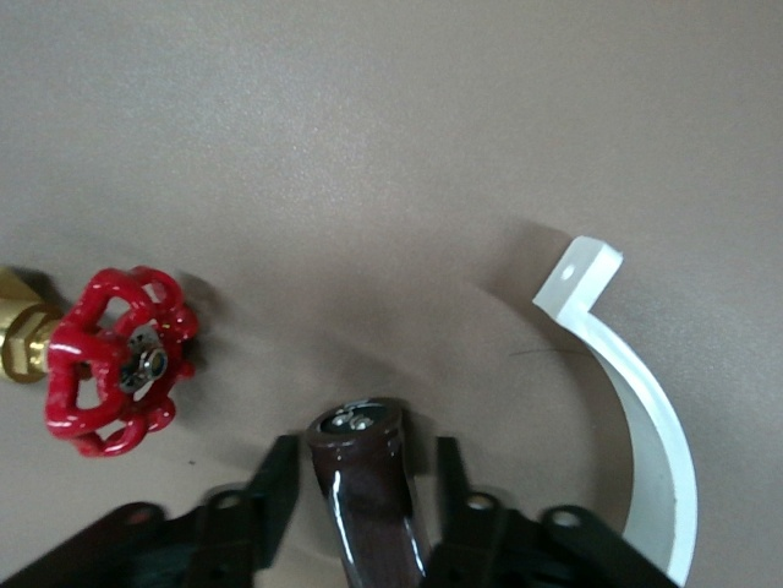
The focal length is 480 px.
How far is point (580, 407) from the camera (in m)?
0.163
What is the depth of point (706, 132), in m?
0.149
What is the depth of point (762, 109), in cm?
14.9
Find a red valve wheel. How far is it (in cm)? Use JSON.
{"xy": [116, 361], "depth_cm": 11.4}
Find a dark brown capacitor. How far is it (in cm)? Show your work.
Pixel: (367, 491)
Edge pixels: (327, 503), (412, 489)
Size in pixels = sqrt((412 - 327)**2 + (503 - 489)**2) = 86 px
Real size ~ 2.8 cm
Depth = focal length * real size / size in pixels = 480 * 2.8 / 86 = 15.6 cm
